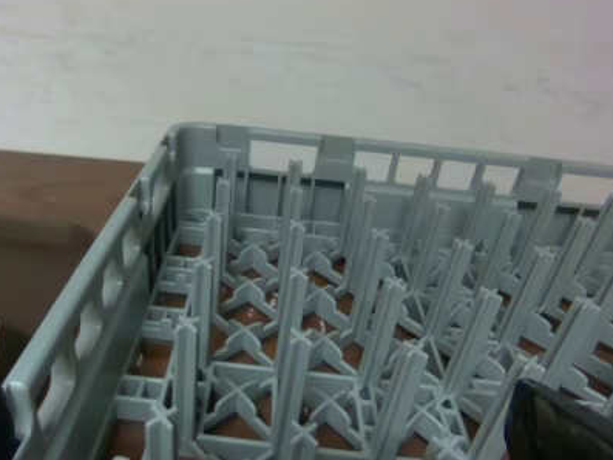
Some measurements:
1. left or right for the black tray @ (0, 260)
Left
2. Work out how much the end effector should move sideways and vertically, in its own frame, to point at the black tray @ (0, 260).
Left: 20.9 cm; down: 11.5 cm
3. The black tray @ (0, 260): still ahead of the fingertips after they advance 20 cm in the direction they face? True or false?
True
